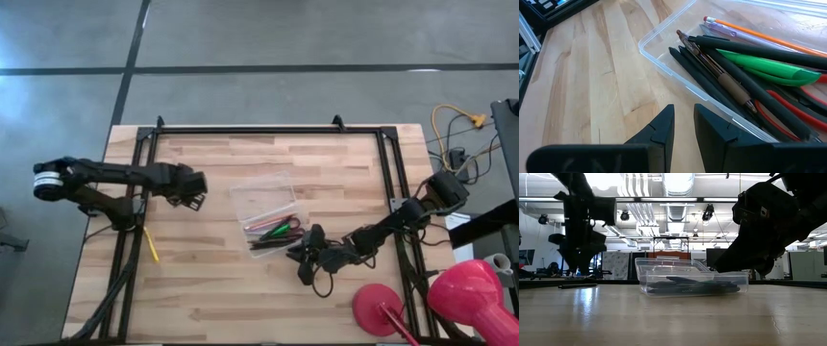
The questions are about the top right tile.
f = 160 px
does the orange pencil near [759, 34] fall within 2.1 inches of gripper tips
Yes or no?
no
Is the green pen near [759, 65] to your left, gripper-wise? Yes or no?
no
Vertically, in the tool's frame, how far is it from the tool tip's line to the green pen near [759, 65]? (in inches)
up by 1.0 inches
